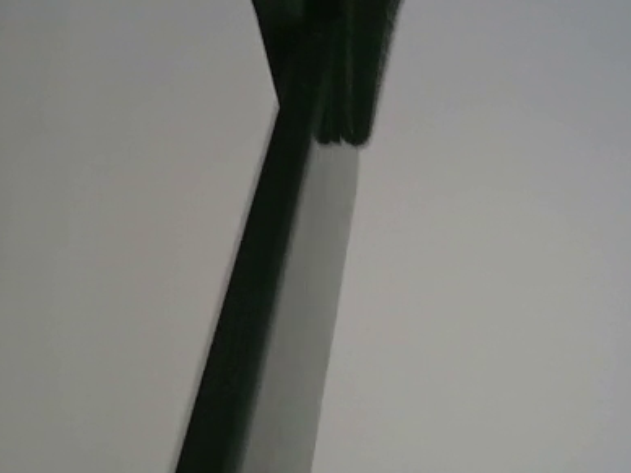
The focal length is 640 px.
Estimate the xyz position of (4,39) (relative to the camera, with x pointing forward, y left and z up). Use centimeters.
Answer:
(53.3, 25.3, 15.9)

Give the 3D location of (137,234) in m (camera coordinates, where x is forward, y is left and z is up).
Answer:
(0.532, 0.147, 0.001)

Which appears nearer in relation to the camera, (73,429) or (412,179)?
(73,429)

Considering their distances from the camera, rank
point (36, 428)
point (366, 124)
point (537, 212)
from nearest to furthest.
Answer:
point (366, 124) < point (36, 428) < point (537, 212)

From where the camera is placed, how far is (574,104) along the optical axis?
1.983 ft

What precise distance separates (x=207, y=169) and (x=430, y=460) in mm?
315

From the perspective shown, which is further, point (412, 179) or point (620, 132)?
point (620, 132)

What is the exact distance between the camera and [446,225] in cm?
56.7

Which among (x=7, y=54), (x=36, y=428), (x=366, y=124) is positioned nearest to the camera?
(x=366, y=124)

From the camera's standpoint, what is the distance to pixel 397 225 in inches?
22.09

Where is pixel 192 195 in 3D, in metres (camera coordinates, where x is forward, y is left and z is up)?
(0.545, 0.103, 0.034)

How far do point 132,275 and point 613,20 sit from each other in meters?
0.511

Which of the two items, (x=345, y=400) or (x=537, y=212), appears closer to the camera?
(x=345, y=400)

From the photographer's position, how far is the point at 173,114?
55.1cm

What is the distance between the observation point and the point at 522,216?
0.579m

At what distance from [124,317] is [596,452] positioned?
435 millimetres

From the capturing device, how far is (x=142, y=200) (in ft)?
1.760

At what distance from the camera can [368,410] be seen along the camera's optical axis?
534 mm

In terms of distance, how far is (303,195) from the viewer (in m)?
0.108

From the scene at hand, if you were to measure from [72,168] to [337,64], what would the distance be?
17.40 inches

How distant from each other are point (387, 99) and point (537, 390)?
0.960 feet

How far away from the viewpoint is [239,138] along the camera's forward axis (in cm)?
56.0

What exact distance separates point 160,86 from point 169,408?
0.270 meters
